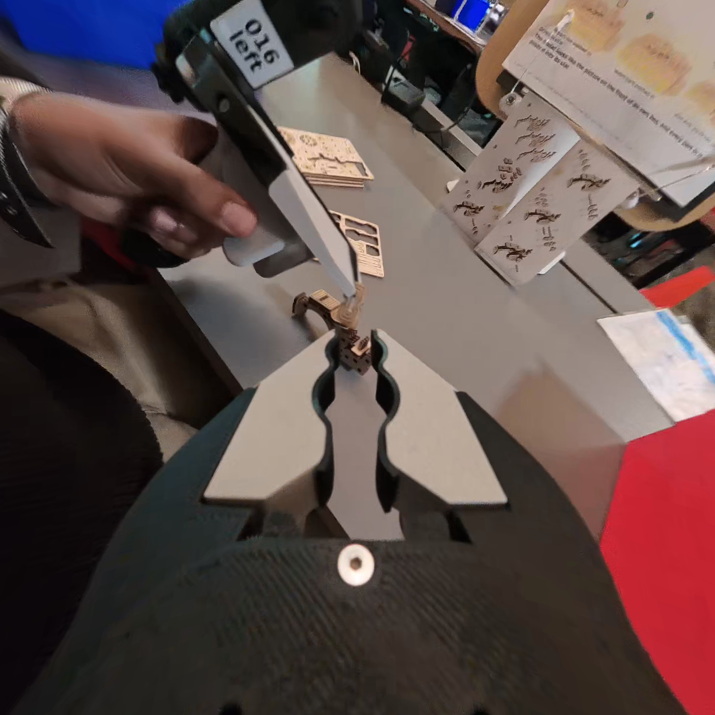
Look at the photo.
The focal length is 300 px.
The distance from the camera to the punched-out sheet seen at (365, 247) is 34.9 cm.
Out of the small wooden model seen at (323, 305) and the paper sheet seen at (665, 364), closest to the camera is the small wooden model.
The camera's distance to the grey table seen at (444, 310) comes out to 35.1 cm.
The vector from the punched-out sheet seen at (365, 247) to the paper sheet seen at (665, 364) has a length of 53.4 cm.
